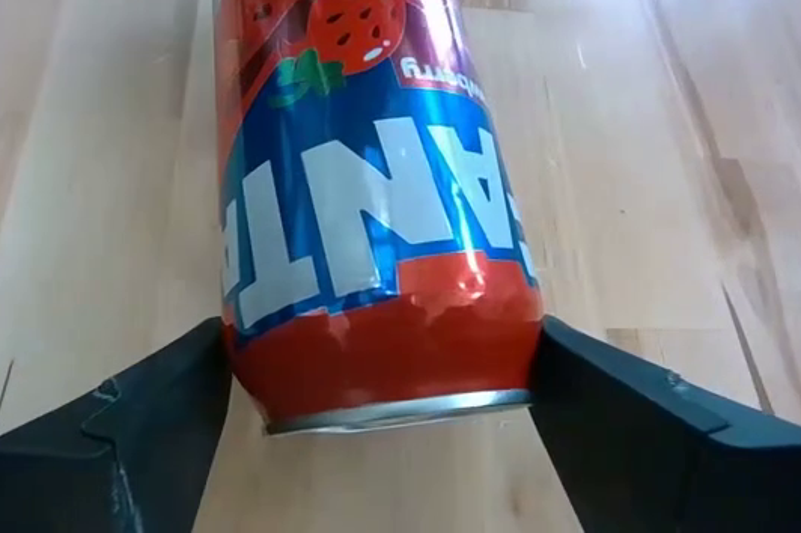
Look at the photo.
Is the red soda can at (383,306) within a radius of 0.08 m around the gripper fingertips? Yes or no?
yes
